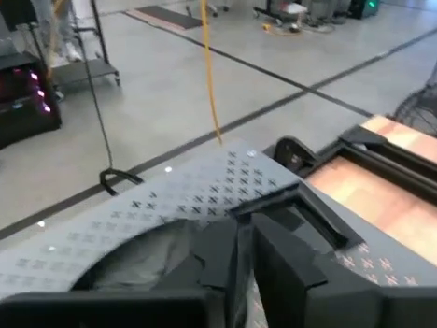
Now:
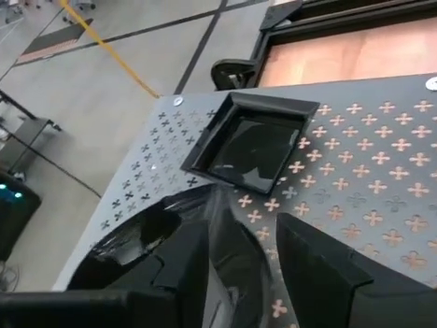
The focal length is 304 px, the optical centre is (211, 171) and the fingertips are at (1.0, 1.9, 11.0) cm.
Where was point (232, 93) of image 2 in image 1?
[300, 183]
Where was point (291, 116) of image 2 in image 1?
[333, 232]
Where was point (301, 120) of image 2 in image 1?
[339, 241]
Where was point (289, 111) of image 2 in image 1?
[334, 229]
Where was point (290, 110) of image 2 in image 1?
[336, 229]
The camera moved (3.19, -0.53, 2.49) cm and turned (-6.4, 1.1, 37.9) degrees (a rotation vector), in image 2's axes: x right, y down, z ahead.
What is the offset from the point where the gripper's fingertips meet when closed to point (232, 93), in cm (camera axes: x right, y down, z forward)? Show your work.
Match in image 1: (300, 183)
Lens distortion: small
Without the rotation = (300, 183) rotated by (6.4, -1.1, -37.9) degrees = (273, 96)
Disparity in x = 273 − 232 = 41 px
Pixels from centre = 273 − 211 = 62 px
Depth = (focal length × move right − pixels from centre × move ahead) / disparity = (304 × 3.19 − 62 × 2.49) / 41 = (969.76 − 154.38) / 41 = 815.38 / 41 = 19.9 cm
Right of the camera = (x − centre x) × depth / focal length = (232 − 211) × 19.9 / 304 = 1.4 cm
Down from the camera = (y − centre y) × depth / focal length = (93 − 171) × 19.9 / 304 = -5.1 cm
Offset = (right, down, depth) − fingertips = (1.4, -5.1, 19.9) − (1.0, 1.9, 11.0) = (0.4, -7.0, 8.9) cm
Between the fingers? no
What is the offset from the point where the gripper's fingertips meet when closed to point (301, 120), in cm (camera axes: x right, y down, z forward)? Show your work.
Match in image 1: (339, 241)
Lens distortion: small
Without the rotation = (339, 241) rotated by (6.4, -1.1, -37.9) degrees = (337, 118)
Disparity in x = 337 − 301 = 36 px
Pixels from centre = 337 − 211 = 126 px
Depth = (focal length × move right − pixels from centre × move ahead) / disparity = (304 × 3.19 − 126 × 2.49) / 36 = (969.76 − 313.74) / 36 = 656.02 / 36 = 18.2 cm
Right of the camera = (x − centre x) × depth / focal length = (301 − 211) × 18.2 / 304 = 5.4 cm
Down from the camera = (y − centre y) × depth / focal length = (120 − 171) × 18.2 / 304 = -3.1 cm
Offset = (right, down, depth) − fingertips = (5.4, -3.1, 18.2) − (1.0, 1.9, 11.0) = (4.4, -5.0, 7.2) cm
Between the fingers? no
